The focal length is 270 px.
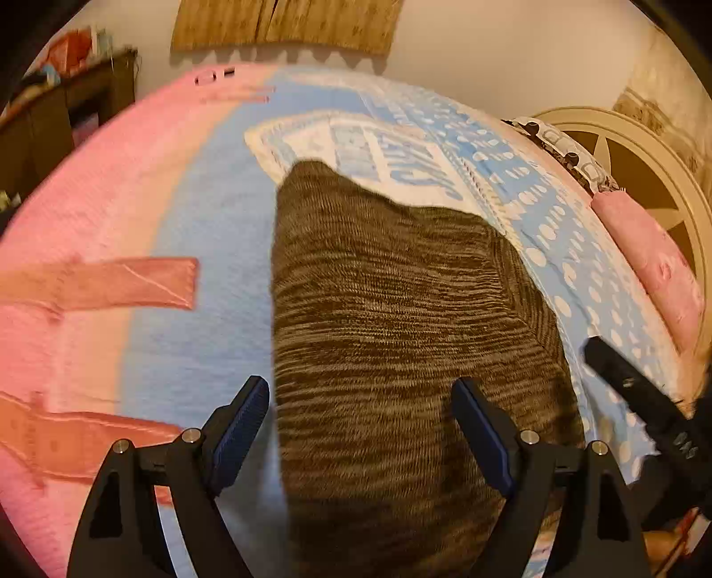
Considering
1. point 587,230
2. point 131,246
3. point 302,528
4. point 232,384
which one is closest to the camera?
point 302,528

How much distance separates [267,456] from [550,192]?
68.3cm

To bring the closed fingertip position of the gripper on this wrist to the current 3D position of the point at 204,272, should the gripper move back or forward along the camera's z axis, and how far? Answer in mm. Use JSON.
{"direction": "forward", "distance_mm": 32}

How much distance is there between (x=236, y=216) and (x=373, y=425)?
18.2 centimetres

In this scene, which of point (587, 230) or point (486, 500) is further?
point (587, 230)

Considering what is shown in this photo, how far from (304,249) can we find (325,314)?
0.125 ft

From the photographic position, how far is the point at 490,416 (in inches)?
3.12

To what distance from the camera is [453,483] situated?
102mm

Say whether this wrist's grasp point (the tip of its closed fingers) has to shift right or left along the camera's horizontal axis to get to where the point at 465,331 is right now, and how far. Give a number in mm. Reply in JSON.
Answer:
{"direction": "right", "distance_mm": 61}

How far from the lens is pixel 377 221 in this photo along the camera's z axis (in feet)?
0.54

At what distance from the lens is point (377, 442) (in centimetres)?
10.0

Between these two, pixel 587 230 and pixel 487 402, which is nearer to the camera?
pixel 487 402

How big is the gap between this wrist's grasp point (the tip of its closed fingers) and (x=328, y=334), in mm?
29

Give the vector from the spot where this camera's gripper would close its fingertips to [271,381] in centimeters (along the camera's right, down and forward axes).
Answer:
(-4.6, 0.5, 0.6)

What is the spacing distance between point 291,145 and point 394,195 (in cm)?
14.2

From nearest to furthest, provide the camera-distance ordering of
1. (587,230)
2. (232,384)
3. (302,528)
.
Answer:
(302,528) < (232,384) < (587,230)

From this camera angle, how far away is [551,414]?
0.427 feet

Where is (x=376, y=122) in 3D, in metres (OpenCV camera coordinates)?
(0.033, -0.318, 0.398)

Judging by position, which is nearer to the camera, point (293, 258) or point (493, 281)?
point (293, 258)

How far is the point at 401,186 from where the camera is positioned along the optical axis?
27.4 centimetres

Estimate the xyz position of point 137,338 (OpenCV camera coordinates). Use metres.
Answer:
(-0.132, 0.020, 0.124)

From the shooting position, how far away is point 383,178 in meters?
0.28

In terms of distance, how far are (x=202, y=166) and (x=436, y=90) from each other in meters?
2.13

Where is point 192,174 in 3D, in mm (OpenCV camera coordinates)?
(-162, -129, 209)

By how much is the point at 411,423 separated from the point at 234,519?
0.10m

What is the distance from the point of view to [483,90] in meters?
1.48

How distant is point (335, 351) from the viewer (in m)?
0.11
